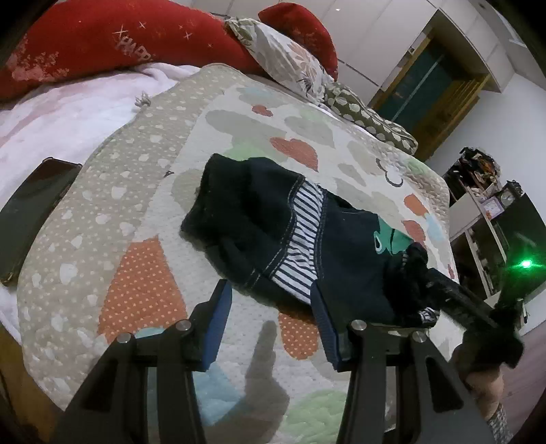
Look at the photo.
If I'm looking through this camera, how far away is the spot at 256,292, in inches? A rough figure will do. around 7 in
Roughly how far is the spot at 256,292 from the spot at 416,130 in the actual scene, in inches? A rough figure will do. around 132 in
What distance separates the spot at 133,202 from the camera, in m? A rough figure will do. around 0.16 m
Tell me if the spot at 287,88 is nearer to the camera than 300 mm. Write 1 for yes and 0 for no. 0
